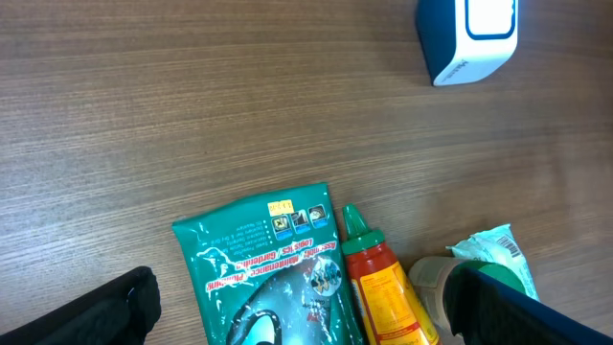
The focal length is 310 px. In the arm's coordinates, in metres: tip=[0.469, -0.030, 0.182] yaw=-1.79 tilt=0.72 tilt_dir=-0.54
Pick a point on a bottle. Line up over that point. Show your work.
Bottle: at (398, 325)
Spot straight below the gripper: (249, 256)
Error right in the picture ≈ 0.120 m
Error up in the picture ≈ -0.053 m
Picture right, in the arm's axes = (cos(yaw), sin(yaw)) = (cos(-1.79), sin(-1.79)) = (-0.217, -0.976)
Picture up, in the arm's axes = (-sin(yaw), cos(yaw)) = (0.976, -0.217)
Move = error right × picture right + error up × picture up = 0.120 × (-0.217, -0.976) + (-0.053) × (0.976, -0.217) = (-0.078, -0.106) m
New position = tip + move = (0.469, -0.030) + (-0.078, -0.106) = (0.391, -0.136) m
Length of the move = √((-0.078)² + (-0.106)²) = 0.132 m
Already lined up (within 0.02 m)? 0.132 ≥ 0.02, so no
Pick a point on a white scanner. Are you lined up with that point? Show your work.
White scanner: at (466, 28)
Spot straight below the gripper: (249, 256)
Error right in the picture ≈ 0.204 m
Error up in the picture ≈ 0.229 m
Picture right, in the arm's axes = (cos(yaw), sin(yaw)) = (cos(-1.79), sin(-1.79)) = (-0.217, -0.976)
Picture up, in the arm's axes = (-sin(yaw), cos(yaw)) = (0.976, -0.217)
Move = error right × picture right + error up × picture up = 0.204 × (-0.217, -0.976) + 0.229 × (0.976, -0.217) = (0.179, -0.249) m
New position = tip + move = (0.469, -0.030) + (0.179, -0.249) = (0.648, -0.279) m
Length of the move = √(0.179² + (-0.249)²) = 0.307 m
Lined up (within 0.02 m)? 0.307 ≥ 0.02, so no
